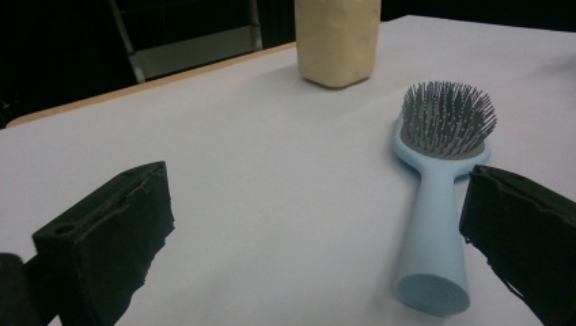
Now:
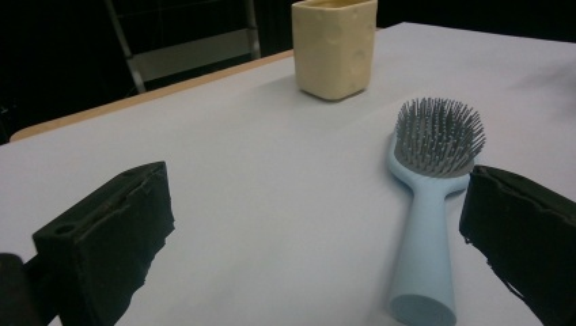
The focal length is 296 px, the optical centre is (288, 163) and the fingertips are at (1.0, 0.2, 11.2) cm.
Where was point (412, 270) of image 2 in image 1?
[420, 251]
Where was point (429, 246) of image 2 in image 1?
[439, 227]
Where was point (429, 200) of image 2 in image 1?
[437, 182]
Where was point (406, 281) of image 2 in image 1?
[415, 262]
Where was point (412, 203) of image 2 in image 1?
[419, 186]
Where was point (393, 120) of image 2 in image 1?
[398, 105]
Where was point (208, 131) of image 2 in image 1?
[208, 118]
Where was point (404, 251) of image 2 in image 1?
[411, 235]
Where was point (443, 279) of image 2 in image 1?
[454, 257]
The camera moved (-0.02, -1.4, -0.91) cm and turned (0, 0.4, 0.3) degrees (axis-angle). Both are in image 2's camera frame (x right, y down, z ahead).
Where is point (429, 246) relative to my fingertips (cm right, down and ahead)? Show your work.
Match in image 1: (439, 227)
Lens distortion: small
Corrected for the turn = (439, 227) rotated by (0, -0.4, -0.3) degrees = (437, 226)
Disparity in y = 226 - 246 = -20 px
Pixels from centre = 226 - 163 = 63 px
Depth = (focal length · move down - pixels from centre · move ahead) / disparity = (296 · (-1.4) - 63 · (-0.91)) / (-20) = (-414.4 - (-57.33)) / (-20) = -357.07 / (-20) = 17.9 cm
Right of the camera = (x - centre x) · depth / focal length = (429 - 288) · 17.9 / 296 = 8.5 cm
Down from the camera = (y - centre y) · depth / focal length = (246 - 163) · 17.9 / 296 = 5.0 cm
Offset = (right, down, depth) - fingertips = (8.5, 5.0, 17.9) - (1.0, 0.2, 11.2) = (7.5, 4.8, 6.7) cm
Between the fingers? no
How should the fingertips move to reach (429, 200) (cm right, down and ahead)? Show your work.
Match in image 1: (437, 182)
Lens distortion: small
Corrected for the turn = (437, 182) rotated by (0, -0.4, -0.3) degrees = (435, 181)
Disparity in y = 181 - 200 = -19 px
Pixels from centre = 181 - 163 = 18 px
Depth = (focal length · move down - pixels from centre · move ahead) / disparity = (296 · (-1.4) - 18 · (-0.91)) / (-19) = (-414.4 - (-16.38)) / (-19) = -398.02 / (-19) = 20.9 cm
Right of the camera = (x - centre x) · depth / focal length = (429 - 288) · 20.9 / 296 = 10.0 cm
Down from the camera = (y - centre y) · depth / focal length = (200 - 163) · 20.9 / 296 = 2.6 cm
Offset = (right, down, depth) - fingertips = (10.0, 2.6, 20.9) - (1.0, 0.2, 11.2) = (9.0, 2.4, 9.7) cm
Between the fingers? no
